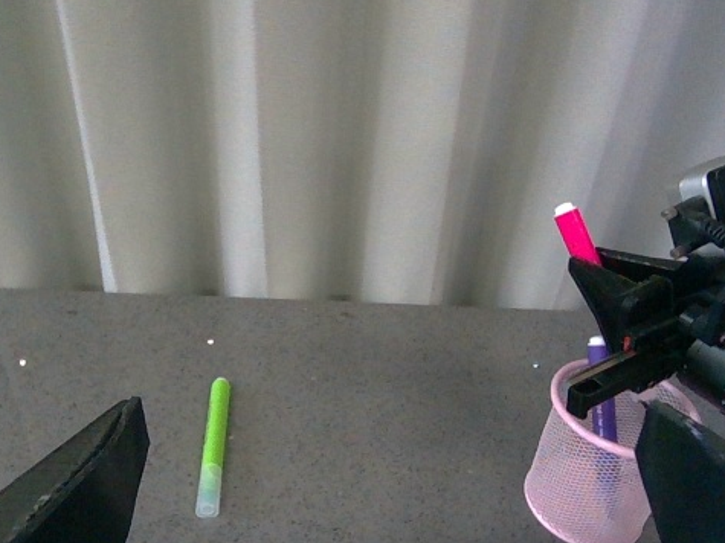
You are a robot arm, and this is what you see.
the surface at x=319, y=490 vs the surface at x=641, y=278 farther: The surface at x=319, y=490.
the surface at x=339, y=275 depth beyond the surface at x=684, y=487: 593 millimetres.
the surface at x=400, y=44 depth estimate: 536 millimetres.
